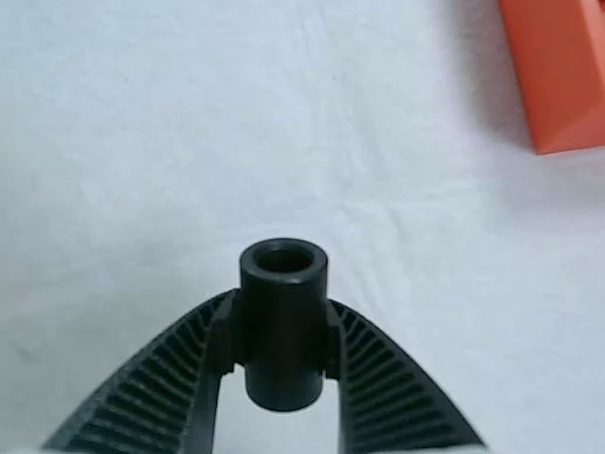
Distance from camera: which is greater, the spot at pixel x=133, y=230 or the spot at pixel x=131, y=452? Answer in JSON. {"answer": "spot at pixel x=133, y=230"}
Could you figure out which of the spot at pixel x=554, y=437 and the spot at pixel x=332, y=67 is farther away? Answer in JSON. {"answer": "spot at pixel x=332, y=67"}
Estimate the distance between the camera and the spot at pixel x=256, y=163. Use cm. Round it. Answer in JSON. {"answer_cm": 21}
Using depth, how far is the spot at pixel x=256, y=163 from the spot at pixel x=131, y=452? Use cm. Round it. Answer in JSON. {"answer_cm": 14}
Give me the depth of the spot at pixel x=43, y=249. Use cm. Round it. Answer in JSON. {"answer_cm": 20}
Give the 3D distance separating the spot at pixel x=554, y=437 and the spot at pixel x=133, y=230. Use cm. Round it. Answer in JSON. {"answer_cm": 17}
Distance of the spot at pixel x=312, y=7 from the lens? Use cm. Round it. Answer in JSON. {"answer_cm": 22}
